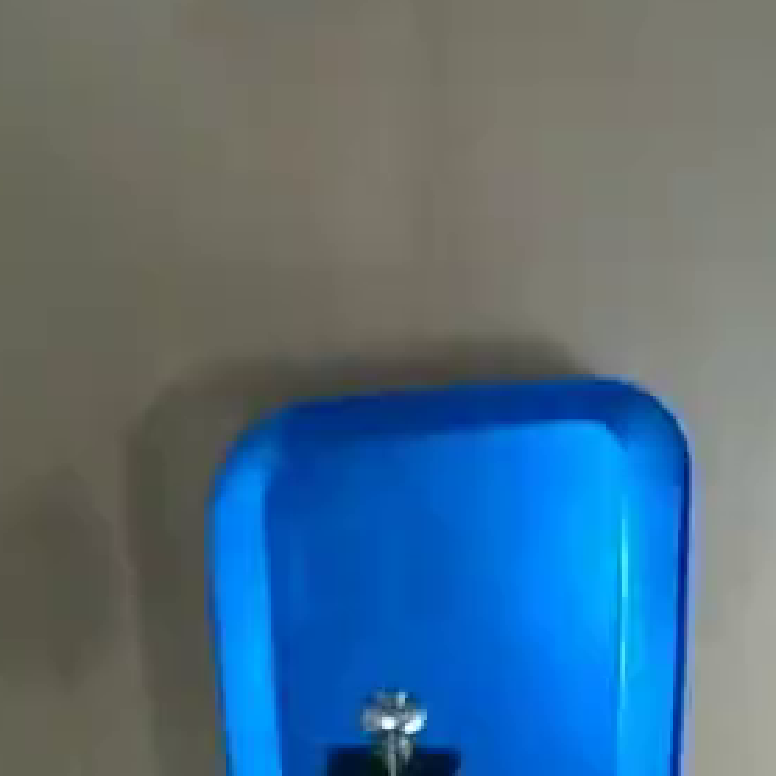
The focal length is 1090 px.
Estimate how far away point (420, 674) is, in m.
0.198
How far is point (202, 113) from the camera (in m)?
0.177
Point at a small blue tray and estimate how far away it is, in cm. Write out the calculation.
Pixel: (470, 551)
Edges: (216, 639), (682, 639)
Apparent size = 682 - 216 = 466 px
Physical size ≈ 9.0 cm
Depth = focal length · physical size / apparent size = 1090 · 9.0 / 466 = 21.1 cm
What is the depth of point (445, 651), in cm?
19.8
